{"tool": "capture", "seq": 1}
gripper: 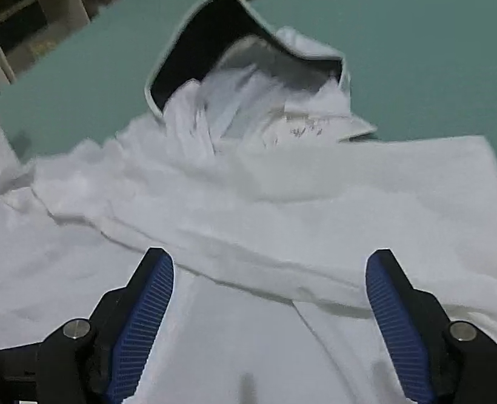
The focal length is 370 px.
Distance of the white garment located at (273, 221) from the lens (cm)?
About 28 centimetres.

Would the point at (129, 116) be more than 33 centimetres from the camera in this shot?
Yes.

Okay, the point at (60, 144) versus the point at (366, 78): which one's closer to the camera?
The point at (366, 78).

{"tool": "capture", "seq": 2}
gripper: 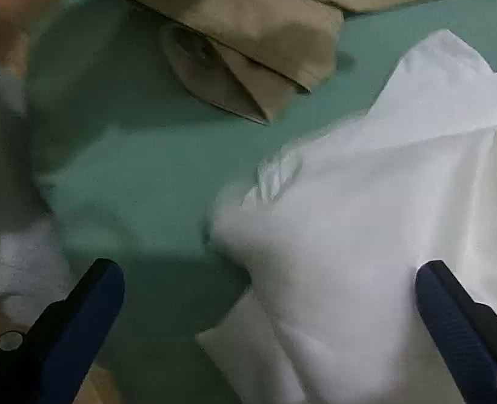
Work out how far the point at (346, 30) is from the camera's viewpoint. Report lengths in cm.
About 21 centimetres.

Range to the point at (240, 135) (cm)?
About 19 centimetres.

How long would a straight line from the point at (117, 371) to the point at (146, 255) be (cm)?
About 6 centimetres.

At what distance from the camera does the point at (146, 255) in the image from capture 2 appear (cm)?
About 17 centimetres.

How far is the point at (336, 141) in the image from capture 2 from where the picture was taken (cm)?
About 17 centimetres.

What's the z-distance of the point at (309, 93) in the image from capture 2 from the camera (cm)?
About 19 centimetres.

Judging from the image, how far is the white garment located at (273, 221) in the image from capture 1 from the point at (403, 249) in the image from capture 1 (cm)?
About 10 centimetres.

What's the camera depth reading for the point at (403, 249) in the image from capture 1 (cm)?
About 23 centimetres.

